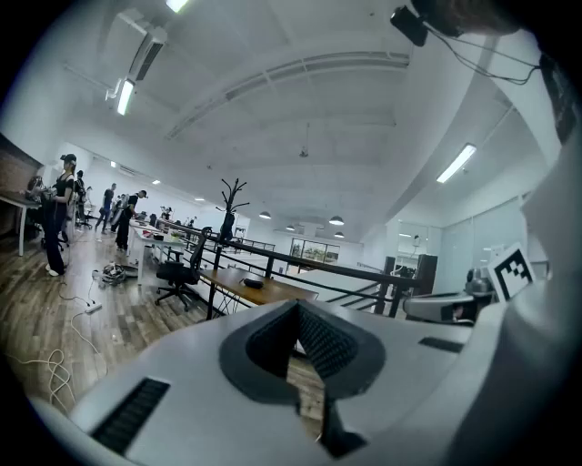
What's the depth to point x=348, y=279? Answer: 2.64 m
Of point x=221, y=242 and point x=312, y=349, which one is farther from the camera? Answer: point x=221, y=242
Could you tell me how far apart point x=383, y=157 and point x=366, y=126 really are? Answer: 1.05 m
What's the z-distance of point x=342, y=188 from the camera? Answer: 4.55 m
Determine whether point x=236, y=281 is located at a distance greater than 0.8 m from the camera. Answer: yes
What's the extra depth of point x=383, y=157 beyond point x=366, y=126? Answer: 0.68 m
